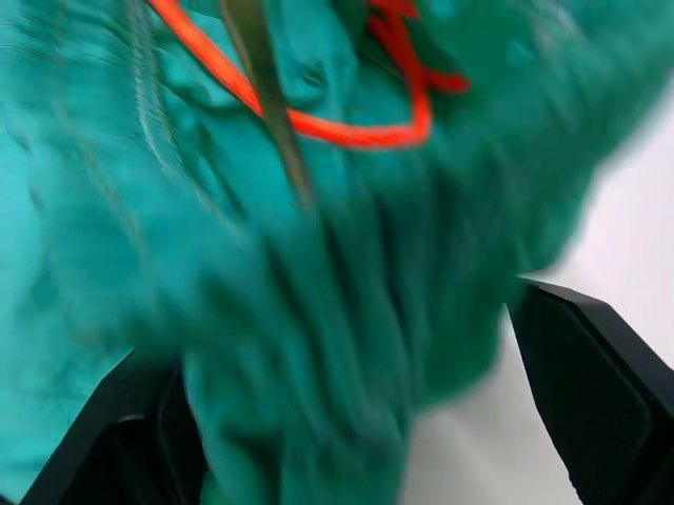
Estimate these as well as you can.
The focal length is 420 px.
> Work out how far the spot at pixel (634, 378) is from the camera's viewpoint. Answer in cm.
6
> So how far away from us is the spot at pixel (235, 466) in this picture in cm?
7
> Could you estimate how far the spot at pixel (539, 351) is from the camera in cm?
8
> Between the spot at pixel (235, 466) and the spot at pixel (582, 304), how far is it in cm?
7
